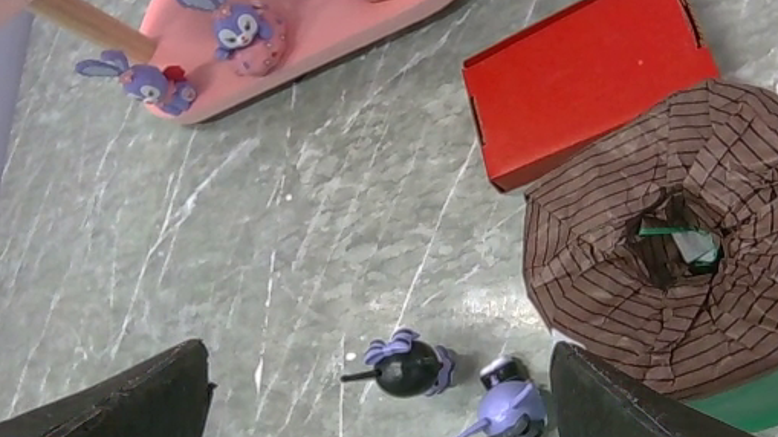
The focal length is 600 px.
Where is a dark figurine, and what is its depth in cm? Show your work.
Pixel: (512, 411)
Edges: (481, 399), (544, 424)
Apparent span = √((544 - 481)² + (424 - 399)²) = 68 px
Actual span ≈ 3.4 cm
Depth = focal length · actual span / apparent span = 600 · 3.4 / 68 = 30.0 cm
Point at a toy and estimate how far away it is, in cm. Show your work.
Pixel: (413, 369)
Edges: (392, 394), (411, 330)
Apparent span = √((411 - 392)² + (394 - 330)²) = 67 px
Actual span ≈ 3.7 cm
Depth = focal length · actual span / apparent span = 600 · 3.7 / 67 = 33.1 cm
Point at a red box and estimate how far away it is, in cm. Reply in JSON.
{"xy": [580, 72], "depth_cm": 33.2}
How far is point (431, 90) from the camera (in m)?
0.417
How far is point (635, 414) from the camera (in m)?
0.096
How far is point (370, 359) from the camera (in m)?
0.334
